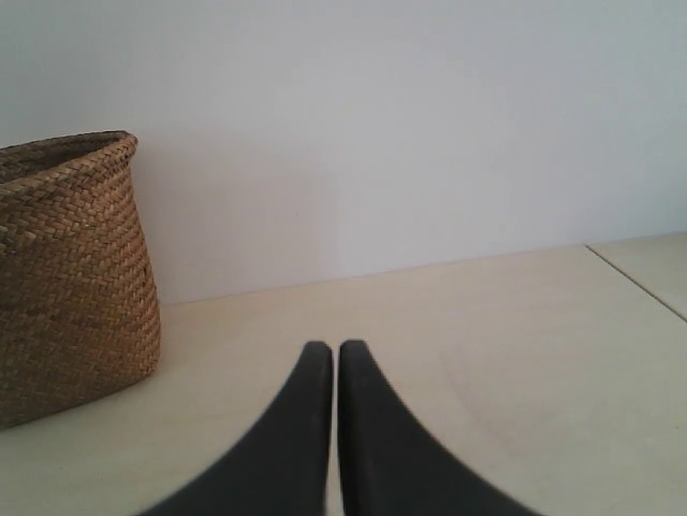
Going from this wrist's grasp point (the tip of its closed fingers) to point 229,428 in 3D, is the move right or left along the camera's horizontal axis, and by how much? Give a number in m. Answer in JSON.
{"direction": "left", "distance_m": 0.100}

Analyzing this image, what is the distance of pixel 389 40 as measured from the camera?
1.946 ft

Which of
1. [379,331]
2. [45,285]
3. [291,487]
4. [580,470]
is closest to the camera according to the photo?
[291,487]

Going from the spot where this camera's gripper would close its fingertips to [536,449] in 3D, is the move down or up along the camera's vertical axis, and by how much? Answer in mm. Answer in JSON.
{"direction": "down", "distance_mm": 130}

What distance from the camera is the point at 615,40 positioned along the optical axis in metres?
0.613

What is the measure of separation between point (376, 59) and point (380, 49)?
0.037 ft

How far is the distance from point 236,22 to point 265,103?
3.55 inches

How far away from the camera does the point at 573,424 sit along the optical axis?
0.425 m

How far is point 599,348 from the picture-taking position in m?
0.511

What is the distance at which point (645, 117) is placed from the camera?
655 millimetres

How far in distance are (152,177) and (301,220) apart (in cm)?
18.6

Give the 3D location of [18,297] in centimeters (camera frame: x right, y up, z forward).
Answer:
(-27.6, -5.2, 45.7)

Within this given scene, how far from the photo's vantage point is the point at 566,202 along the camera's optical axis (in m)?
0.696

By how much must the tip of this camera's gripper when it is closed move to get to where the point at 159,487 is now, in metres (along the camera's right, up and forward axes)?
(-0.143, -0.165, 0.299)

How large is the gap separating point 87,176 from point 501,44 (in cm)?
45.8

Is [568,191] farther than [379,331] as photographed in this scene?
Yes

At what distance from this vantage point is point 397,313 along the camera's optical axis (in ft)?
2.030

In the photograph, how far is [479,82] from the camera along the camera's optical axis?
0.621m

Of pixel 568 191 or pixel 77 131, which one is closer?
pixel 77 131

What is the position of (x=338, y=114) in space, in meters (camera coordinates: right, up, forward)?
(-0.004, 0.143, 0.624)

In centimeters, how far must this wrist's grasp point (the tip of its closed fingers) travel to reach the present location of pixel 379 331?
47.4

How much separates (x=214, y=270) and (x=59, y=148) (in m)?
0.229

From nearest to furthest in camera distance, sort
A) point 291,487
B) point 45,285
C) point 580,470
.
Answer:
point 291,487
point 580,470
point 45,285

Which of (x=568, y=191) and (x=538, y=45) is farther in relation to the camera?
(x=568, y=191)

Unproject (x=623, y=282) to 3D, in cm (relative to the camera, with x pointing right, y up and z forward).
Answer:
(32.8, -5.4, 62.2)

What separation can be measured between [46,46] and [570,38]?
0.577 metres

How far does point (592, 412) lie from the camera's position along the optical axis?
43.4 centimetres
